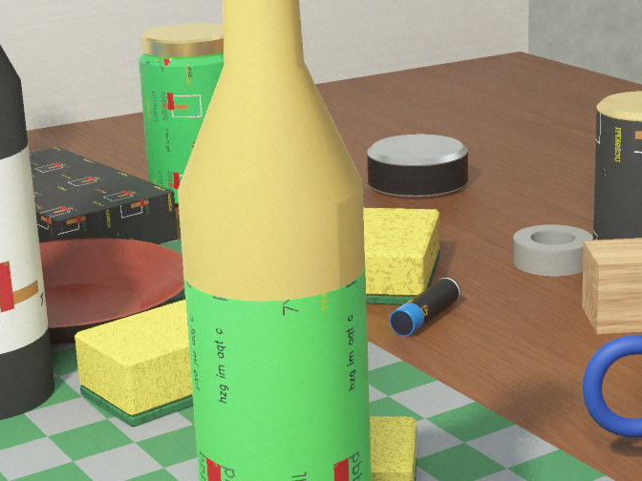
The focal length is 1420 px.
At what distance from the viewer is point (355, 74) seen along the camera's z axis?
1604 millimetres

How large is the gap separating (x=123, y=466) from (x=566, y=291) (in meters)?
0.355

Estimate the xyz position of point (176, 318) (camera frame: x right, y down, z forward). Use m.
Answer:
(-0.085, 0.046, 0.840)

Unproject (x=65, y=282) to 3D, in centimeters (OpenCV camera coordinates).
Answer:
(-17.9, 2.9, 100.2)

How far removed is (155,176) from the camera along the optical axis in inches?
46.18

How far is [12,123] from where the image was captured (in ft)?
2.542

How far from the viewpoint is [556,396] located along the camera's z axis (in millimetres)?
814

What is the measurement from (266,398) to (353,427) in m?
0.044

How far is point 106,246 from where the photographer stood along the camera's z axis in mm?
1021

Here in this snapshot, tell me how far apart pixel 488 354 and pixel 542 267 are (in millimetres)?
142

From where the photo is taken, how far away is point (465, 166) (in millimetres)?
1186

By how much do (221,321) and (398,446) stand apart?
169 millimetres

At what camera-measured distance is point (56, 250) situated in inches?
40.13

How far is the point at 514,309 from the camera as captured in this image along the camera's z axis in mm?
939

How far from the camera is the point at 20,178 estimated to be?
0.786 metres

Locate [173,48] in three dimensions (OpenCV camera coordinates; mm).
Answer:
(-117, -152, 1126)

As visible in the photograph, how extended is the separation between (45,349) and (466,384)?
246 millimetres
